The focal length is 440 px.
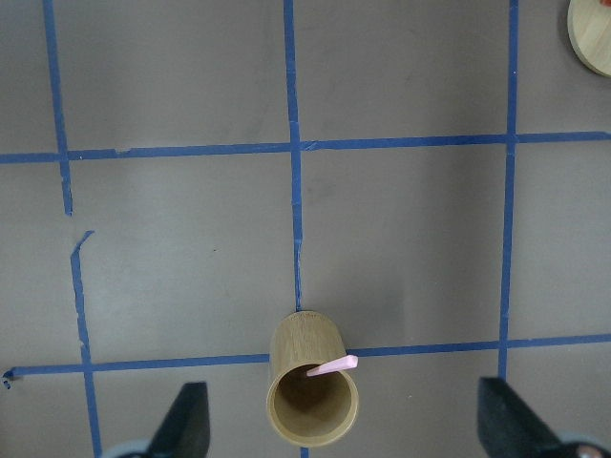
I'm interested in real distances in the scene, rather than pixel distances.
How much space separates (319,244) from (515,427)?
0.378m

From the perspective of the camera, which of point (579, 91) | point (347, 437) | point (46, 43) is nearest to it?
point (46, 43)

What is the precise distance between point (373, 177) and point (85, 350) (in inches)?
14.91

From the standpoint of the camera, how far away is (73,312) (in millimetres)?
492

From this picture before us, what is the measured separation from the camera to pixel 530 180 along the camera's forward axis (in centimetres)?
49.2

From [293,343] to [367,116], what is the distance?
248mm

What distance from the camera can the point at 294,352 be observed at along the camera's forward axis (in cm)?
40.0

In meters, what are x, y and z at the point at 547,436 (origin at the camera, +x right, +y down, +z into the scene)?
(0.060, 0.053, 0.111)

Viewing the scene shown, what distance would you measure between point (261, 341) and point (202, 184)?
189 millimetres

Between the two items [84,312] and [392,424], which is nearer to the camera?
[84,312]

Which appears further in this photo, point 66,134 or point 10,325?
point 10,325

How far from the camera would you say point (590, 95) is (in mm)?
479

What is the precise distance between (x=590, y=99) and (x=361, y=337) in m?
0.365

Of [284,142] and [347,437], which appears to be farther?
[347,437]

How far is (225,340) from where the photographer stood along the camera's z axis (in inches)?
19.91

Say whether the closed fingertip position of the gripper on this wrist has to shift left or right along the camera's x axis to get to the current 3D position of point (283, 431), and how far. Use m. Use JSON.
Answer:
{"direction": "left", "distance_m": 0.035}

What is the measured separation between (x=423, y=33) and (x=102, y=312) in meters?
0.462

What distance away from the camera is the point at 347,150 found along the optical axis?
47.7 cm

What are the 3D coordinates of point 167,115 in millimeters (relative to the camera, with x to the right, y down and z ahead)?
(-151, -116, 464)

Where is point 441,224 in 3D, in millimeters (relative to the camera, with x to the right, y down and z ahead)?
(146, -2, 495)

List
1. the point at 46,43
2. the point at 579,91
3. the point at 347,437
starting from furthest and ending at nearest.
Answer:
the point at 347,437 → the point at 579,91 → the point at 46,43

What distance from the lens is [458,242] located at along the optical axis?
19.66 inches

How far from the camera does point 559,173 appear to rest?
1.613ft

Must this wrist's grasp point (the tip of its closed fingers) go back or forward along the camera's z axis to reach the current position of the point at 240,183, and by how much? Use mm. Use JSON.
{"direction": "forward", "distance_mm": 318}

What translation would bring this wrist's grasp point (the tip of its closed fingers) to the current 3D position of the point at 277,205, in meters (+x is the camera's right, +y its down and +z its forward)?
(-0.048, -0.083, 0.324)

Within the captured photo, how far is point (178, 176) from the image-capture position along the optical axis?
474mm

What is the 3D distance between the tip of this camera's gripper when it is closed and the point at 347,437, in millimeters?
421
